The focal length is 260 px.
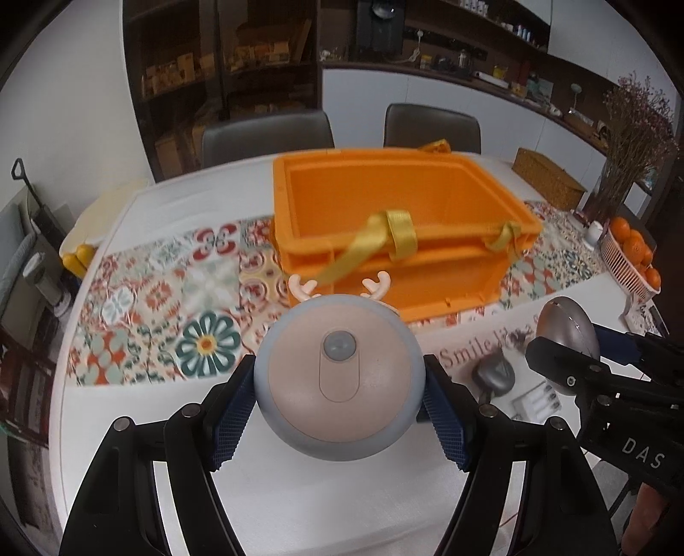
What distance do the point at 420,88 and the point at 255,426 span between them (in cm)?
136.7

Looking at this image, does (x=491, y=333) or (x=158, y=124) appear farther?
(x=158, y=124)

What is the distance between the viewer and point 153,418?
0.225 m

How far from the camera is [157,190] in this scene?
1.835 ft

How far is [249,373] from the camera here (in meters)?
0.100

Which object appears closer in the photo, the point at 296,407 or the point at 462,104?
the point at 296,407

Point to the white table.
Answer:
(141, 411)

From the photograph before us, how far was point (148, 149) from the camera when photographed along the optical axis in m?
0.875

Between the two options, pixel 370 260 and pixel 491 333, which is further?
pixel 491 333

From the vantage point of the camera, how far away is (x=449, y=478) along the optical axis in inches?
8.00

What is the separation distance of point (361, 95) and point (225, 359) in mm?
1147

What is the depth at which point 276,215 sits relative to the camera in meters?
0.216

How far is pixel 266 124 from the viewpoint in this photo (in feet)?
1.988

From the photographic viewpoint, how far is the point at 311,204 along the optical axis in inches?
13.93

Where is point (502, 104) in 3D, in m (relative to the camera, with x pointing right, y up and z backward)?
(0.949, 1.084, -1.016)

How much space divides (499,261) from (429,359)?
0.244 meters

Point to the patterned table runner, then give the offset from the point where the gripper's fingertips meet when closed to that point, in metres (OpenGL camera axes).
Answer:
(171,308), offset (-0.242, 0.009, -0.194)

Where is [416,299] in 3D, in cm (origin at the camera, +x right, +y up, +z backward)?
(9.3, -1.0, -30.6)

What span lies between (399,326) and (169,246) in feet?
1.528
